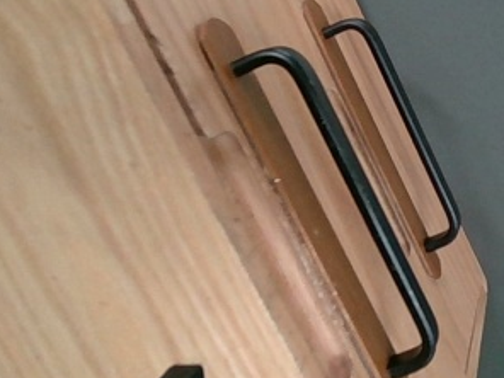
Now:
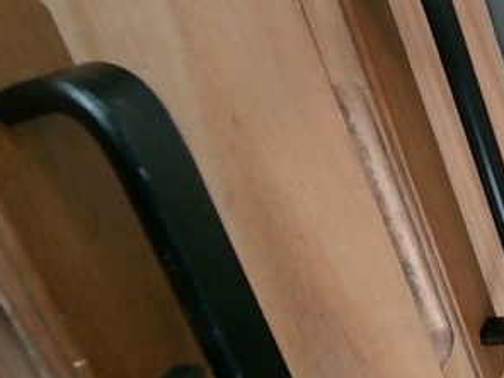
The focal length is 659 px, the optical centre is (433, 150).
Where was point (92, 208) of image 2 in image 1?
[267, 118]
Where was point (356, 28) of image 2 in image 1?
[329, 60]
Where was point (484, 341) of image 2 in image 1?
[426, 250]
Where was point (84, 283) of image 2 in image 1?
[271, 148]
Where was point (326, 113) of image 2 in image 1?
hidden
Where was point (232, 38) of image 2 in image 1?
hidden
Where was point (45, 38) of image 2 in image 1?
[236, 44]
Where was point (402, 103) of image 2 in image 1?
[357, 104]
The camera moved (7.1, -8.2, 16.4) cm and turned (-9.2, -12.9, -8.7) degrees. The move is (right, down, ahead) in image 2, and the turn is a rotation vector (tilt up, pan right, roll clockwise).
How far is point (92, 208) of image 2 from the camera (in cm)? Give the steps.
Same point in image 1: (267, 118)
Lens distortion: small
With the camera's turn undone = (267, 118) rotated by (9.2, 12.9, 8.7) degrees = (431, -1)
Shift in x = 431 - 92 = 339 px
Pixels from centre = 431 - 433 = -2 px
Depth = (focal length * move right - pixels from centre * move ahead) / shift = (659 * 7.1 - (-2) * 16.4) / 339 = (4678.9 - (-32.8)) / 339 = 4711.7 / 339 = 13.9 cm
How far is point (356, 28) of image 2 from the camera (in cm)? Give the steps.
Same point in image 1: (329, 60)
Lens distortion: small
With the camera's turn undone = (329, 60) rotated by (9.2, 12.9, 8.7) degrees = (500, -54)
Shift in x = 500 - 356 = 144 px
Pixels from centre = 500 - 433 = 67 px
Depth = (focal length * move right - pixels from centre * move ahead) / shift = (659 * 7.1 - 67 * 16.4) / 144 = (4678.9 - 1098.8) / 144 = 3580.1 / 144 = 24.9 cm
